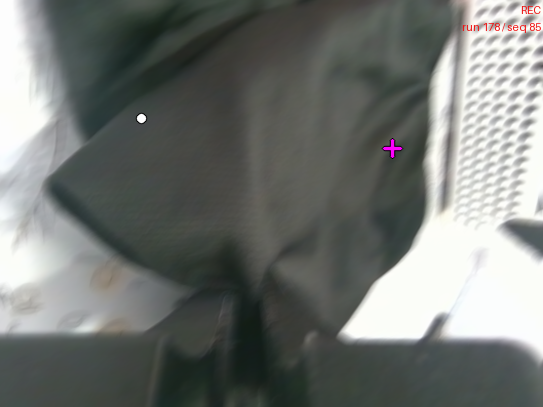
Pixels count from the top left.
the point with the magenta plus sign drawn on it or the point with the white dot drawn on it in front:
point with the white dot drawn on it
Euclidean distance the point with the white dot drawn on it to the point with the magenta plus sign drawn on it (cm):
20.1
